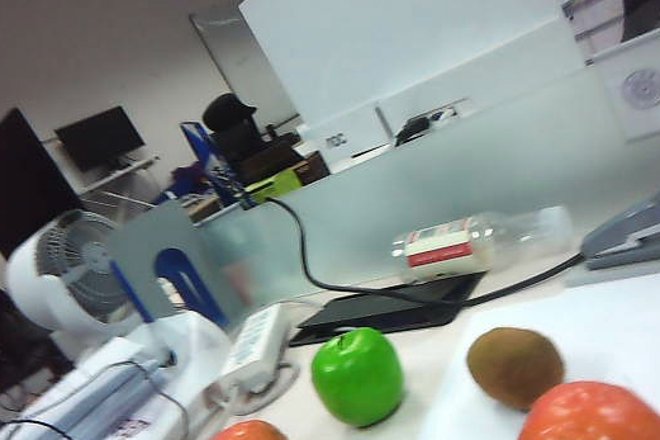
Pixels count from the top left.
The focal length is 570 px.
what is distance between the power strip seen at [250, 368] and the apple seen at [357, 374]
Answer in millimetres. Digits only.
224
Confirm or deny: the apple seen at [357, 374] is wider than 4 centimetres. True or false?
true
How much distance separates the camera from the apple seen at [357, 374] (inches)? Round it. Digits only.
19
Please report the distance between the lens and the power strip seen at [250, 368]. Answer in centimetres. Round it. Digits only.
66
